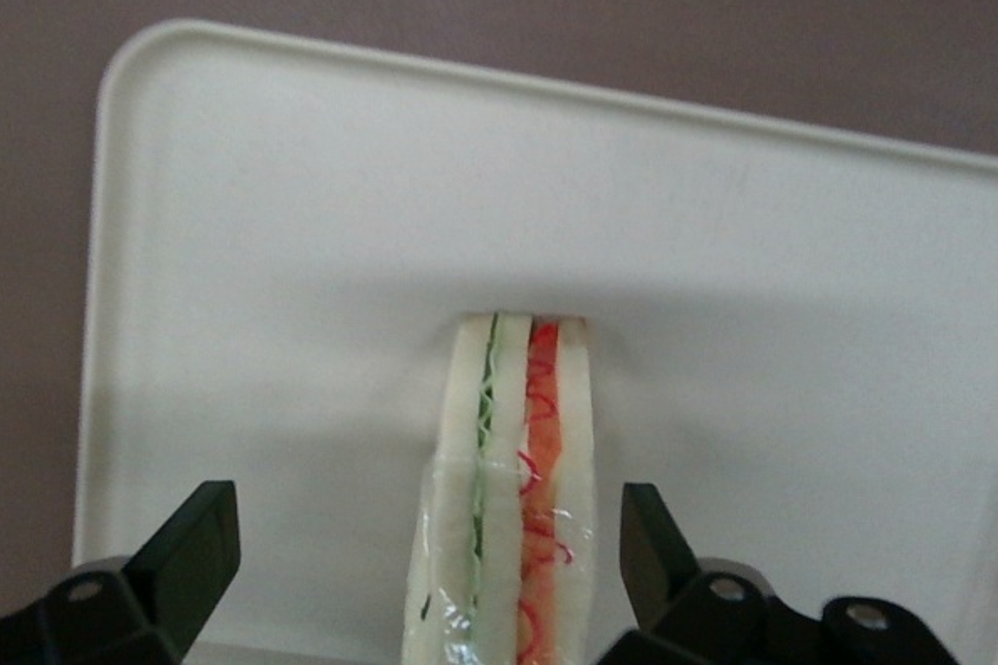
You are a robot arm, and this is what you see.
camera depth of the cream tray at column 278, row 209	24 centimetres
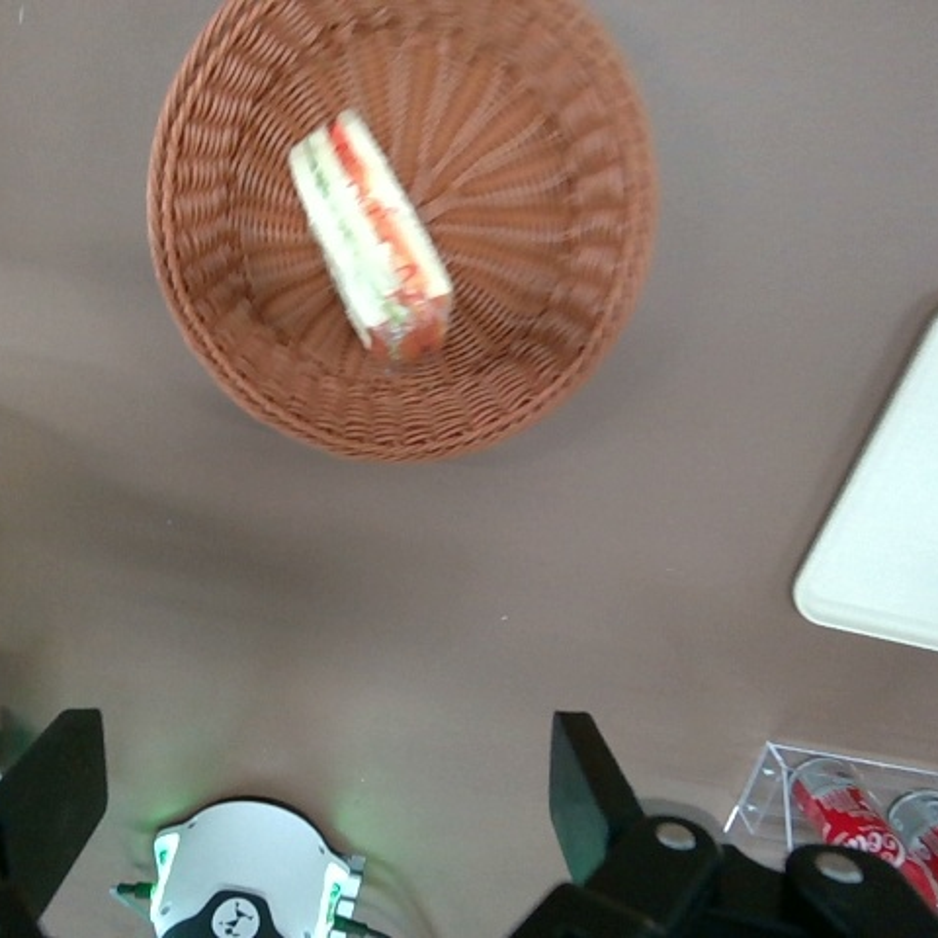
camera depth of the basket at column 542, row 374	48 centimetres
